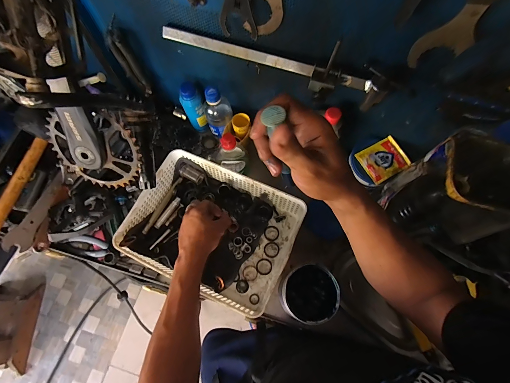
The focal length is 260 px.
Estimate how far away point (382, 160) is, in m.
0.56
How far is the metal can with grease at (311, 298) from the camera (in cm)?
51.2
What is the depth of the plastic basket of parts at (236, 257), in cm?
57.6
